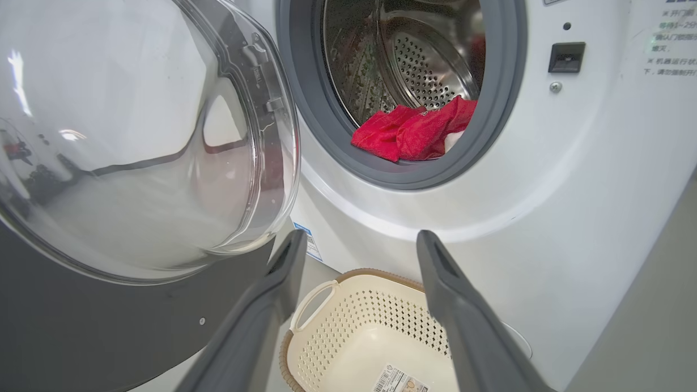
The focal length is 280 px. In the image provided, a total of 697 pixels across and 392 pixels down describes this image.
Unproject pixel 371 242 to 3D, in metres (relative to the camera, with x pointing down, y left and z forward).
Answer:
(0.082, -0.039, 0.485)

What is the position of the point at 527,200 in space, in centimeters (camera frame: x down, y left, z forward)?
(0.5, -17.3, 26.4)

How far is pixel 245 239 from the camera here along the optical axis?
0.26 meters

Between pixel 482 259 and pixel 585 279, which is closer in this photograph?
pixel 585 279

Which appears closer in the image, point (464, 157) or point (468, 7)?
point (464, 157)

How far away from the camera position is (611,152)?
19.6cm

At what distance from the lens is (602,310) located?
0.27 meters

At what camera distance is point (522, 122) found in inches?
9.60

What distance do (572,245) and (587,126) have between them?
114mm

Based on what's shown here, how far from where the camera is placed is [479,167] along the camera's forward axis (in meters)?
0.29

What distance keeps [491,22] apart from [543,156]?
0.405 feet

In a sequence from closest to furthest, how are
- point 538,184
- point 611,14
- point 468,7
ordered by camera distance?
1. point 611,14
2. point 538,184
3. point 468,7

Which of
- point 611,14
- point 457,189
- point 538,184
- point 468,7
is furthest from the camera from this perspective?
point 468,7

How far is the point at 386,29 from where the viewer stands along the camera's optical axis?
0.61m

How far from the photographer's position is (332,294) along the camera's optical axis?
480mm

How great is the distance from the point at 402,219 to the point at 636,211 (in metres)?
0.26

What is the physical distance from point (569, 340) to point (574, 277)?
0.341ft

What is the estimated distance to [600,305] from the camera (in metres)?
0.26

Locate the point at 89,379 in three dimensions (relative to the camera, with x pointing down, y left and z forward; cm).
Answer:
(13.0, 18.3, 18.6)

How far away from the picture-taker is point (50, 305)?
165mm

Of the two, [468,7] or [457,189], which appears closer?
[457,189]

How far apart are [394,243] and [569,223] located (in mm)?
241

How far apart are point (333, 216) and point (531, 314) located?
0.33 m
